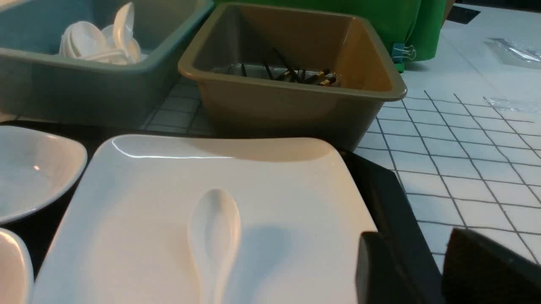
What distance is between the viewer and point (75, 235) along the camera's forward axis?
288 mm

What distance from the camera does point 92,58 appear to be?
1.416 ft

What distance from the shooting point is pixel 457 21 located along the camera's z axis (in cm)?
97.1

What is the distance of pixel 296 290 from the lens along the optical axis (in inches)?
10.63

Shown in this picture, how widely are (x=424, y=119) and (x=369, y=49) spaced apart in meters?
0.123

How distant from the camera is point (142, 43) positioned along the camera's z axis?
0.622 m

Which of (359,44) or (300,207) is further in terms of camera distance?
(359,44)

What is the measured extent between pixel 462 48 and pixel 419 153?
455mm

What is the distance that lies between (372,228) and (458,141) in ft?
0.793

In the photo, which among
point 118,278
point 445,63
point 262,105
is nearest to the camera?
point 118,278

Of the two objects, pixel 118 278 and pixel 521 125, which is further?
pixel 521 125

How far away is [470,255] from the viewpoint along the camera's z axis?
9.6 cm

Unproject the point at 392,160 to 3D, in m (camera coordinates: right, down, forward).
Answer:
(0.131, 0.002, 0.437)

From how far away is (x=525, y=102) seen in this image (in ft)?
1.969

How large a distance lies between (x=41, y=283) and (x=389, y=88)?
33.7 centimetres

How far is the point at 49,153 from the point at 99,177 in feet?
0.187

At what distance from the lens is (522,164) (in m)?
0.455

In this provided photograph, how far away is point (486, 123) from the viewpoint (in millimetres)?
535

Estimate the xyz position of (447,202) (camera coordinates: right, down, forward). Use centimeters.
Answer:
(17.0, 4.4, 38.6)

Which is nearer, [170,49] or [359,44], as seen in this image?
[170,49]

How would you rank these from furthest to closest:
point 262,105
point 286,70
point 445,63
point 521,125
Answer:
point 445,63
point 286,70
point 521,125
point 262,105

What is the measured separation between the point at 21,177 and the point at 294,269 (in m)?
0.252

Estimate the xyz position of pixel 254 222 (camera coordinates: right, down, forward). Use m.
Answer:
(-0.020, 0.053, 0.320)
